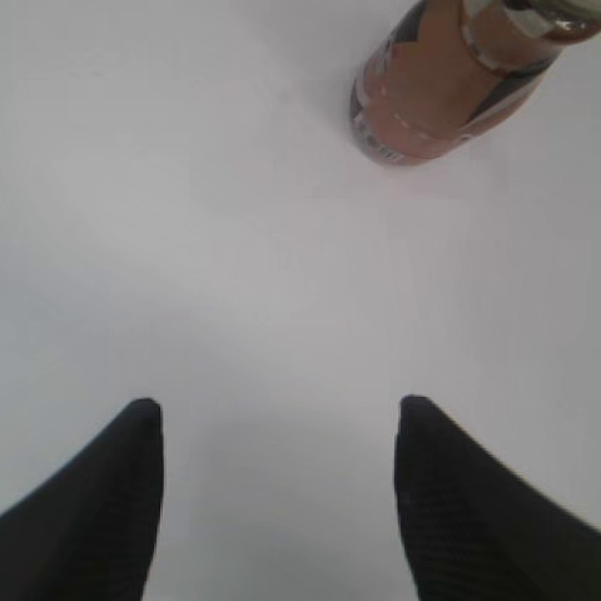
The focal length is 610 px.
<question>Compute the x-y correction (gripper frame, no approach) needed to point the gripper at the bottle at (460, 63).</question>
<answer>Right by 6.0 centimeters, up by 6.6 centimeters</answer>
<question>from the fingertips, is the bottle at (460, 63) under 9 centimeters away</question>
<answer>No</answer>
